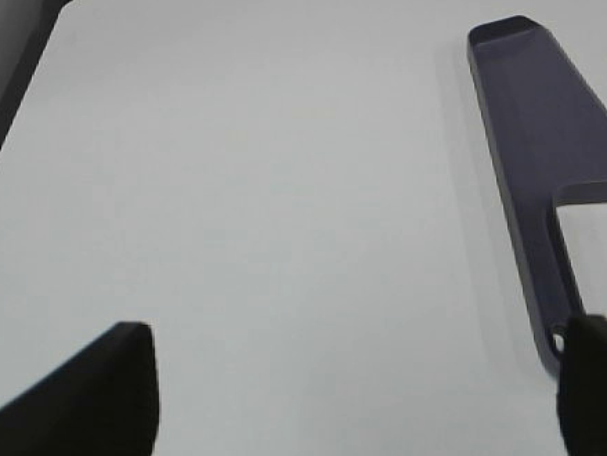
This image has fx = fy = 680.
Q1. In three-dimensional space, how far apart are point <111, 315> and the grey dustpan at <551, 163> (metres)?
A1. About 0.320 metres, straight-line.

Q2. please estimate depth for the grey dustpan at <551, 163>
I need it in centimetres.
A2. Depth: 48.7 centimetres.

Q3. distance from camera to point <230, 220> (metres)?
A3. Roughly 0.482 metres.

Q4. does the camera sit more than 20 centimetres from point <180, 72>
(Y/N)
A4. Y.

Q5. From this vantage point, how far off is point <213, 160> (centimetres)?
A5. 52.0 centimetres, roughly.

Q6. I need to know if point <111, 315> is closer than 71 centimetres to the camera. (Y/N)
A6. Y.

